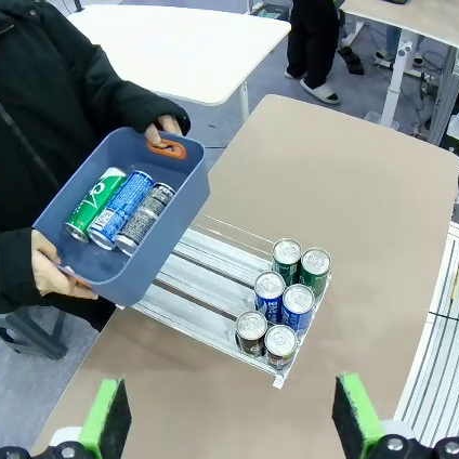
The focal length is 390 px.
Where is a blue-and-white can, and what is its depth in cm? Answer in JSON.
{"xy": [123, 205], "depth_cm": 59.9}
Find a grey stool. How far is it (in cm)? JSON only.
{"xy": [29, 338], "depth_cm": 146.6}
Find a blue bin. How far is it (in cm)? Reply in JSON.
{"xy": [118, 276], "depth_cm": 51.5}
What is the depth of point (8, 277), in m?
0.498
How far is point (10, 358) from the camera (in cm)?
167.8
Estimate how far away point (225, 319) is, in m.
0.760
